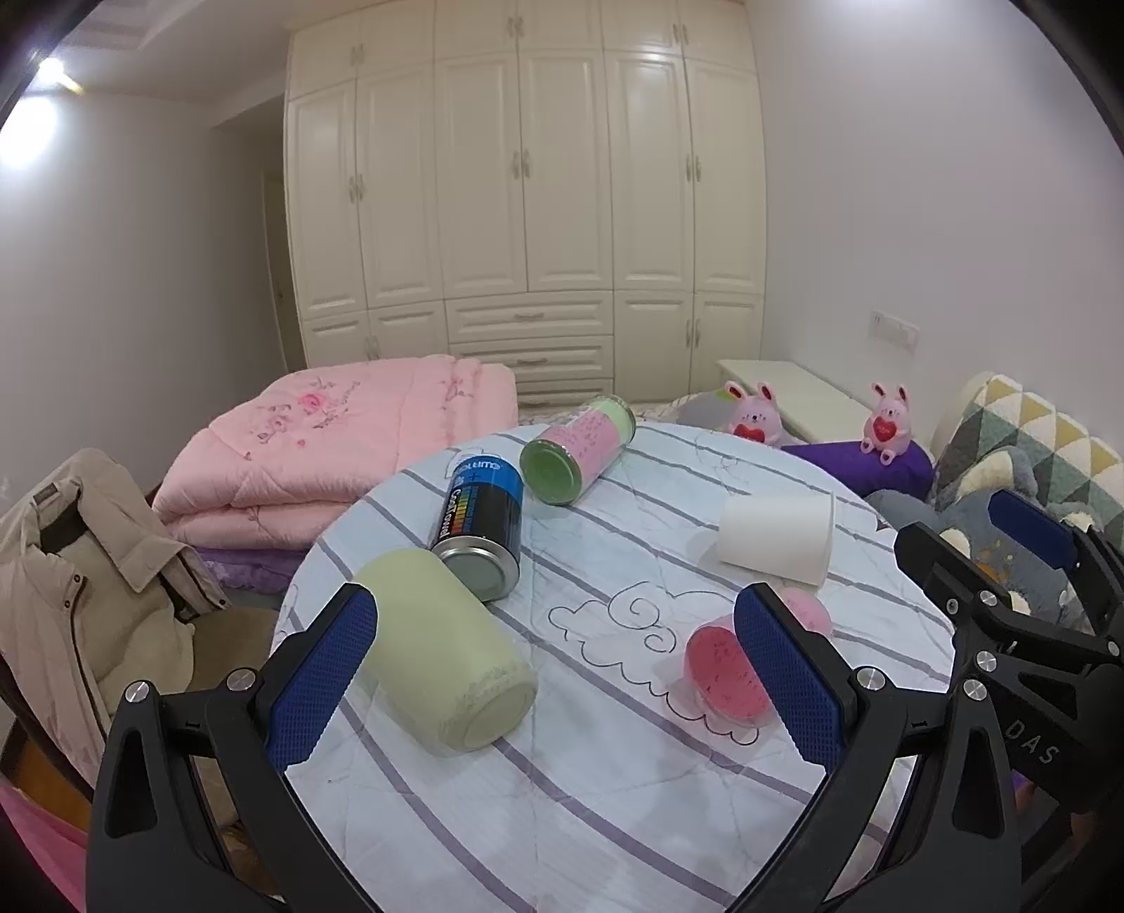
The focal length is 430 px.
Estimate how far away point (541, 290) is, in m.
1.90
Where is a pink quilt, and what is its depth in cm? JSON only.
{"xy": [286, 461], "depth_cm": 81.7}
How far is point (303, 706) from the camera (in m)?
0.07
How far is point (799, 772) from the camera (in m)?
0.16
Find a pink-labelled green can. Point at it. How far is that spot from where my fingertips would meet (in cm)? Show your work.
Where the fingertips would meet: pixel (552, 576), depth ≈ 13.1 cm
Pink-labelled green can: pixel (560, 464), depth ≈ 38.3 cm
Forward = object depth − fingertip depth = 38.3 − 13.1 = 25.2 cm
Right of the fingertips ≈ 0.6 cm
Down from the fingertips ≈ -3.4 cm
Straight-line distance = √(forward² + right² + down²) = √(25.2² + 0.6² + (-3.4)²) = 25.4 cm
